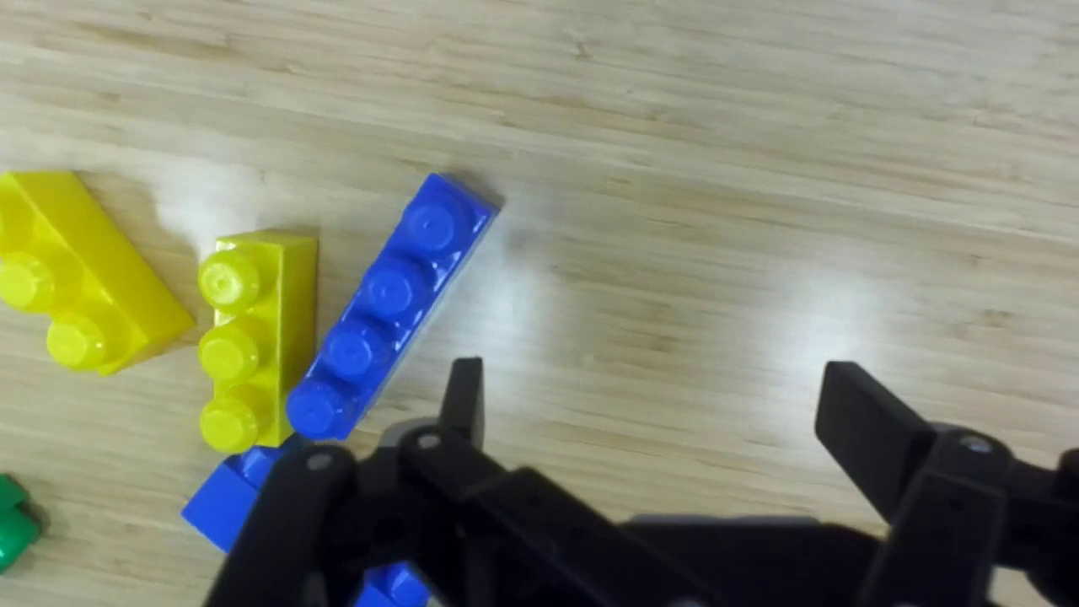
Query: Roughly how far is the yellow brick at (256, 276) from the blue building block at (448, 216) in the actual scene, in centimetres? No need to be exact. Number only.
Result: 9
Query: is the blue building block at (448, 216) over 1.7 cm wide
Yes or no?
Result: yes
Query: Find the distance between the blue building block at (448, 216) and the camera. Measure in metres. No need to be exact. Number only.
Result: 0.25
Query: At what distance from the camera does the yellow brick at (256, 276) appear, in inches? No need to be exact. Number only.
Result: 10
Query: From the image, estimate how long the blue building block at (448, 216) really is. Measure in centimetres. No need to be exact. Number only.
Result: 13
